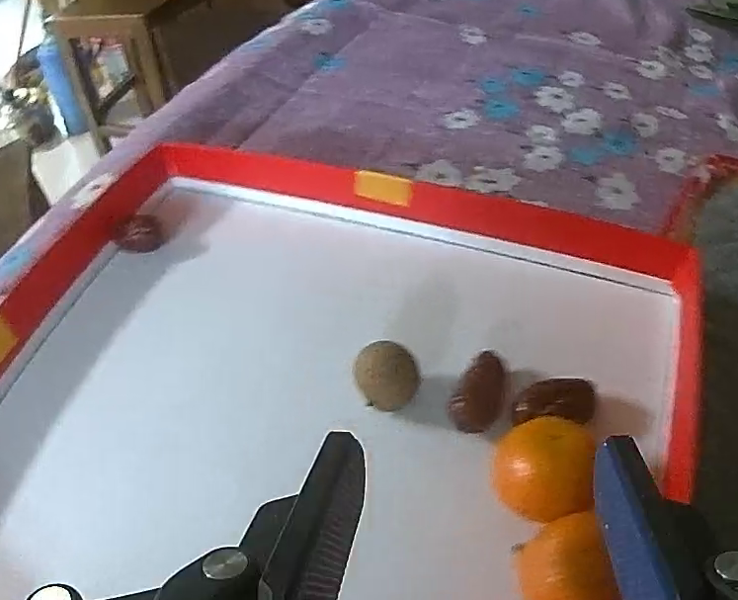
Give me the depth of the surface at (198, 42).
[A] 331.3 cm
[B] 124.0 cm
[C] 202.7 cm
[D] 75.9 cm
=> [B]
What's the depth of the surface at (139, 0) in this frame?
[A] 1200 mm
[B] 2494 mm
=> [A]
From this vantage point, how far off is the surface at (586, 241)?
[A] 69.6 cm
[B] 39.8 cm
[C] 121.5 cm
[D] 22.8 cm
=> [D]
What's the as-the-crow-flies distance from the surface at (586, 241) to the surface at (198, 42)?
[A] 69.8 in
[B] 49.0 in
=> [B]
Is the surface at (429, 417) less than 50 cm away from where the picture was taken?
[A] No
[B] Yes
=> [B]
